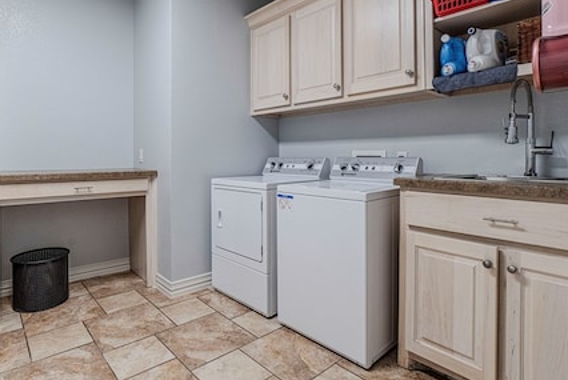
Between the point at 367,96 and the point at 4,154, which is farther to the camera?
the point at 4,154

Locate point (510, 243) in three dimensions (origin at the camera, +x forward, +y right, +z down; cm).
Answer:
(139, 83, 19)

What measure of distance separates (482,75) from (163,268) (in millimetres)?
2306

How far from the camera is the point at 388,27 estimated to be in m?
1.92

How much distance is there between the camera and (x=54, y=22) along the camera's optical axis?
2566 mm

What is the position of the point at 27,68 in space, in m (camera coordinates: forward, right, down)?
(2.50, -1.88, -0.89)

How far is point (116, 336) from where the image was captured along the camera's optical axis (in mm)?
2018

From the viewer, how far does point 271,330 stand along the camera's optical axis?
6.97ft

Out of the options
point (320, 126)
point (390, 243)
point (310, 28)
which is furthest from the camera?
point (320, 126)

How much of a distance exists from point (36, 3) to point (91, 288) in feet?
7.04

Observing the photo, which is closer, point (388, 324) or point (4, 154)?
point (388, 324)

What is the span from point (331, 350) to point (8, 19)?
300cm

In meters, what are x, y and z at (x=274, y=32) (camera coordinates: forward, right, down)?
(2.60, -0.08, -1.18)

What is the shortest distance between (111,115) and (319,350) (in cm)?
238

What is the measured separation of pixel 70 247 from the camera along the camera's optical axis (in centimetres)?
283

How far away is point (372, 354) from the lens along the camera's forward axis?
1.76 metres

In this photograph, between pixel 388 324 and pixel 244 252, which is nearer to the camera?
pixel 388 324

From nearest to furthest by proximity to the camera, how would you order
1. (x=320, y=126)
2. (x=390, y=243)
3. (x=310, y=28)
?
(x=390, y=243)
(x=310, y=28)
(x=320, y=126)

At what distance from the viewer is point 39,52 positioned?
2537 mm

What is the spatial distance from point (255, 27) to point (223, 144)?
973 millimetres

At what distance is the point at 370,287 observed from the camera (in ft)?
5.60

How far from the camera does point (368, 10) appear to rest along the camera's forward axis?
6.56ft

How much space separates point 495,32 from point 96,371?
2.41 metres
